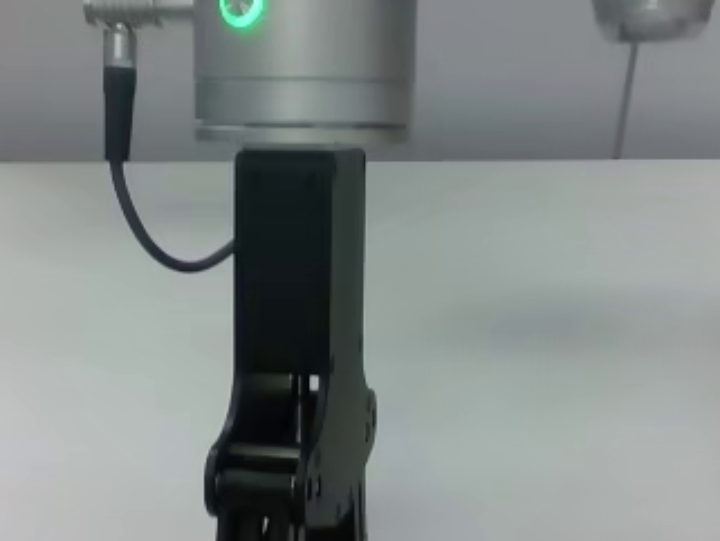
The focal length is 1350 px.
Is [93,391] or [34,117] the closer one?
[93,391]

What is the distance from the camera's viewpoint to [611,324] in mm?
608

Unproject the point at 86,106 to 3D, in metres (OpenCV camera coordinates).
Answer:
(-0.150, -0.090, 0.743)

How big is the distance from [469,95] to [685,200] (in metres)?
0.130

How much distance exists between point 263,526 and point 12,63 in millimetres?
456

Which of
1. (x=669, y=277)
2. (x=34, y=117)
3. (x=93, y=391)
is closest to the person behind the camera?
(x=93, y=391)

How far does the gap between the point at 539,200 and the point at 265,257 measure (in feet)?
1.297

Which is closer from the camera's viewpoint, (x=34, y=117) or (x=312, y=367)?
(x=312, y=367)

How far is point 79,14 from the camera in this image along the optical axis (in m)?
0.716

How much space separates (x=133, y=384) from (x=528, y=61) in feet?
1.021

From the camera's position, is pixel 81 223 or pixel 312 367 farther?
pixel 81 223

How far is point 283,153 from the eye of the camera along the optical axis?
1.068 ft

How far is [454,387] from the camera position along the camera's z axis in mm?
561

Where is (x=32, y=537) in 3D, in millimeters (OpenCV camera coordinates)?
(-114, 93, 470)

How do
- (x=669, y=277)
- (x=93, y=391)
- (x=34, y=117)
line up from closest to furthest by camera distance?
(x=93, y=391), (x=669, y=277), (x=34, y=117)

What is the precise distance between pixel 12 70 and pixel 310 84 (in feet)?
1.473

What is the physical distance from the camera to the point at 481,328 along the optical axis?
0.599 meters

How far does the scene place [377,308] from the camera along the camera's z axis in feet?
2.000

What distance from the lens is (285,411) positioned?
13.29 inches

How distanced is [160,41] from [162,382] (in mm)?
244

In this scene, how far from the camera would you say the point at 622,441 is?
0.535 metres

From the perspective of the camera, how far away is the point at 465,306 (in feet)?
2.017

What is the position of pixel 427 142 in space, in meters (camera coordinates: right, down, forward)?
(0.038, -0.072, 0.768)
